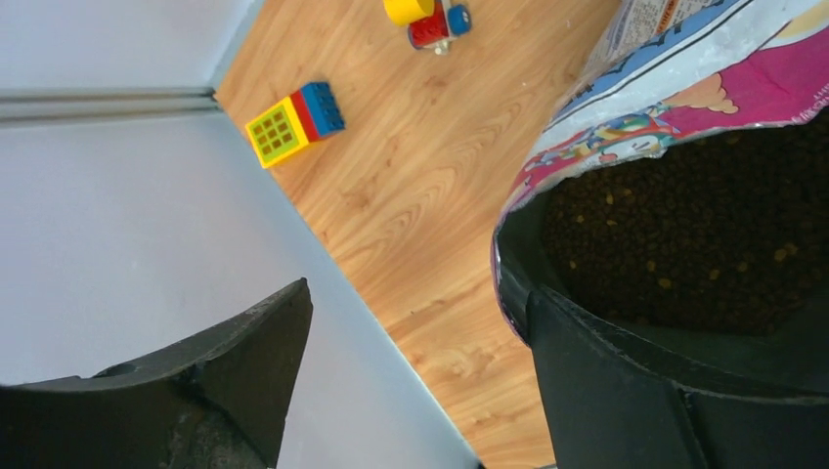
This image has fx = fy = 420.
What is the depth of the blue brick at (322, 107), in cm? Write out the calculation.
Physical span ≈ 6.4 cm
Edge pixels: (312, 82), (333, 133)
Span in the image = √((333 - 312)² + (133 - 82)²) = 55 px
Depth = focal length × physical span / span in the image = 420 × 6.4 / 55 = 48.9 cm
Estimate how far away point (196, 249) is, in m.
0.54
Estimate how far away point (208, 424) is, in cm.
7.6
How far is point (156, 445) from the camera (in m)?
0.06
